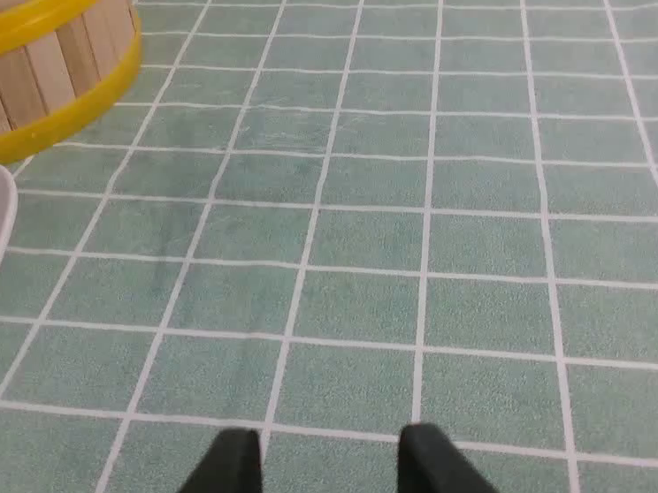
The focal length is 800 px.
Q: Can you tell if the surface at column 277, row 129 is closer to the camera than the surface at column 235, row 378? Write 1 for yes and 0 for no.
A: 0
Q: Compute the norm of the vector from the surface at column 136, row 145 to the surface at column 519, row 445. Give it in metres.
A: Straight line: 0.241 metres.
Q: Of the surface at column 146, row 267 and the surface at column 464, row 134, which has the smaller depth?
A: The surface at column 146, row 267 is in front.
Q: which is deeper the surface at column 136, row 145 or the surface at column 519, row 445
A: The surface at column 136, row 145, I'd say.
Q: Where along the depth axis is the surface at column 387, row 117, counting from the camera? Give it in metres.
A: It's 0.407 metres away.
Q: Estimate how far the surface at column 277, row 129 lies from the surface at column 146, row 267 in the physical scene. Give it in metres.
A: About 0.112 metres.
